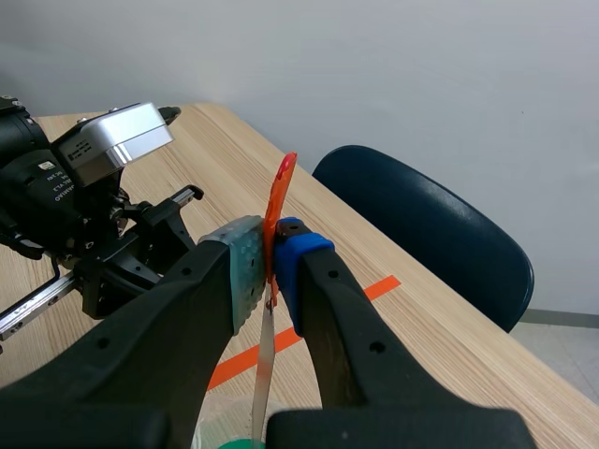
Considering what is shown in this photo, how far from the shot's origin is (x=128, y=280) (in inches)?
9.25

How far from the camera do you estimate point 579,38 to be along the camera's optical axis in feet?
2.683

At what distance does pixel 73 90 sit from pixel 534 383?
3.508ft

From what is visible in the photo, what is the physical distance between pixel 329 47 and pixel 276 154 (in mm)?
297

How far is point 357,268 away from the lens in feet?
1.752

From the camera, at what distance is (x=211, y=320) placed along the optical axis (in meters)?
0.093

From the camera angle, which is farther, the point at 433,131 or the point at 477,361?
the point at 433,131

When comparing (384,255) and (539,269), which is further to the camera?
(539,269)

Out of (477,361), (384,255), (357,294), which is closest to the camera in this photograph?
(357,294)

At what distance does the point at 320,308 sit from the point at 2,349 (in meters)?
0.418

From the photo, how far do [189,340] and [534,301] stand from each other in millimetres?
1575

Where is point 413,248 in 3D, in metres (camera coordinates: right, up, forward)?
(0.181, -0.043, 0.615)

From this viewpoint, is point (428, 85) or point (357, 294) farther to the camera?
point (428, 85)

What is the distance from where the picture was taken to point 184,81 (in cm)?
87.0

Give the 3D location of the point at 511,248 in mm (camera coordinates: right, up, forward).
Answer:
(296, -37, 523)

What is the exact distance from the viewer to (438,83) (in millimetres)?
884

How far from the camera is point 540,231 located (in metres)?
1.164

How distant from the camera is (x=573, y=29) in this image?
0.805 m

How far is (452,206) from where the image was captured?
59.3cm

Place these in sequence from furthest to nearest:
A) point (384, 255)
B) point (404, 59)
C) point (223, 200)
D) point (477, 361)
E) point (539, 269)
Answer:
point (539, 269), point (404, 59), point (223, 200), point (384, 255), point (477, 361)

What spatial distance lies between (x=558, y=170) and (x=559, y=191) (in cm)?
7.6

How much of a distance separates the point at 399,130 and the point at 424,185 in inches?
14.89

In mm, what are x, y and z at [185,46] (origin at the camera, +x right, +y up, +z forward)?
(-271, 400, 824)
